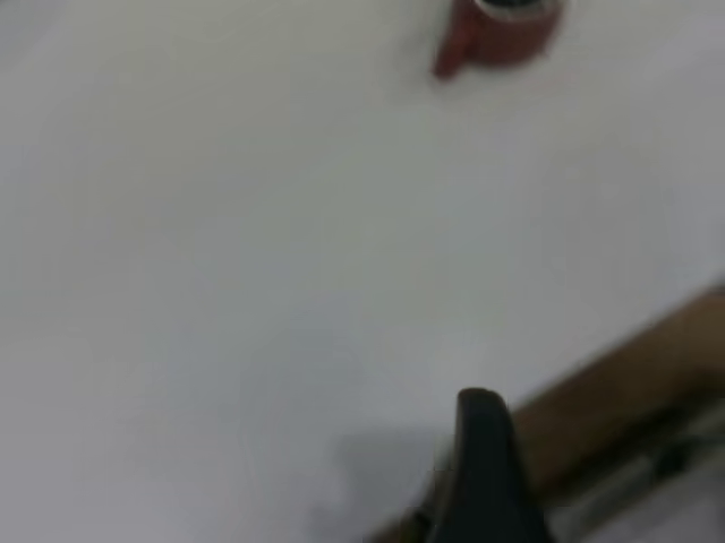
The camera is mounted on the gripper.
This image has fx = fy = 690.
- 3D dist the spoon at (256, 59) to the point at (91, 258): not visible
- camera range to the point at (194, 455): 56.7 centimetres
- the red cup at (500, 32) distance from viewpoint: 53.0 centimetres
